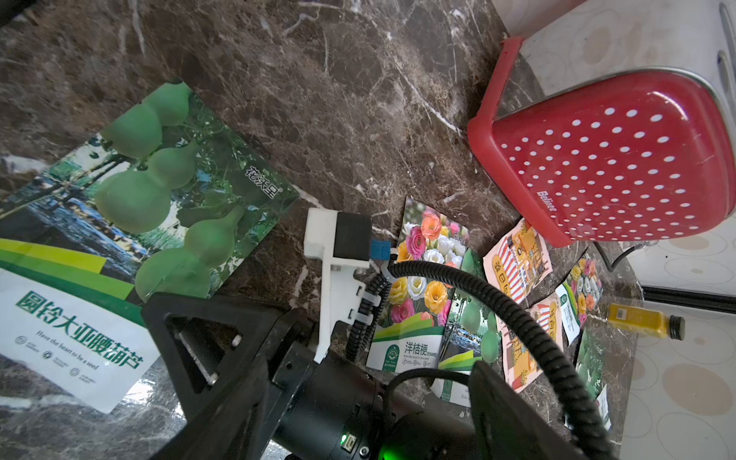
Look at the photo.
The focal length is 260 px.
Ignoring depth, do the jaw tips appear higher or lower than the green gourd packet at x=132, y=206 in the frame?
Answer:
lower
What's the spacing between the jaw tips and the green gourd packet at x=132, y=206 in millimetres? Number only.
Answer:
181
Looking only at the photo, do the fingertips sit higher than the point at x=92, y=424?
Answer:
yes
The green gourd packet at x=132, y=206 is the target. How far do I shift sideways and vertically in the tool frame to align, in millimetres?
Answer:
left by 152; up by 25
